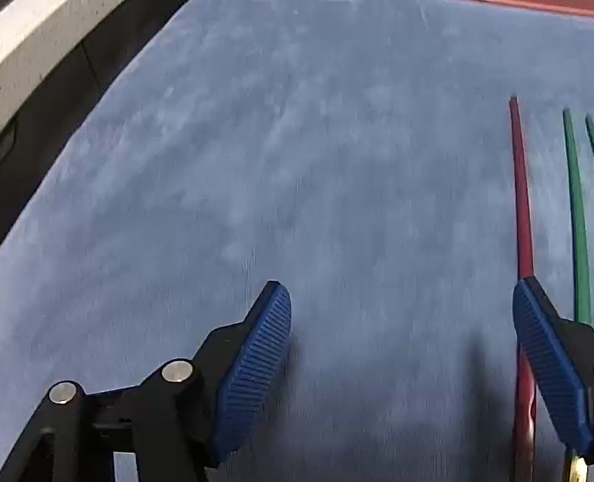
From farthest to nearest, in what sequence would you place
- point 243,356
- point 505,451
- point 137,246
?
point 137,246, point 505,451, point 243,356

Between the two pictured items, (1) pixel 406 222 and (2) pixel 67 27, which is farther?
(2) pixel 67 27

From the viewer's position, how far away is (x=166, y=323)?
0.587 ft

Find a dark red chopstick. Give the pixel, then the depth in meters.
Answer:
(521, 207), 0.181 meters

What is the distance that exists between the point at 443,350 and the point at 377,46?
207mm

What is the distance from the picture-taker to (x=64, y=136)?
12.75 inches

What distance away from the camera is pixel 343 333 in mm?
166

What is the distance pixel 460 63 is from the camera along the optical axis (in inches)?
9.75

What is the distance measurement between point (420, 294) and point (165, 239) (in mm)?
120

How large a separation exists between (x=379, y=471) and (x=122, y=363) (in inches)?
4.42

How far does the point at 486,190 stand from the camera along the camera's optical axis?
0.191 meters

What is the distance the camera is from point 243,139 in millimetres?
230

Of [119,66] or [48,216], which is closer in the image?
[48,216]

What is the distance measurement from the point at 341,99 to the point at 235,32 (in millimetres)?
122

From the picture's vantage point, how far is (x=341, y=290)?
17.6 centimetres

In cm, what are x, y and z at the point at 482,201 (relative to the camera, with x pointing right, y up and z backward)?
(8.8, 1.8, -18.8)

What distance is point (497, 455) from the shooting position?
13.0 cm

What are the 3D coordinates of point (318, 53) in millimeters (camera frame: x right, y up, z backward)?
(11, 126, -269)
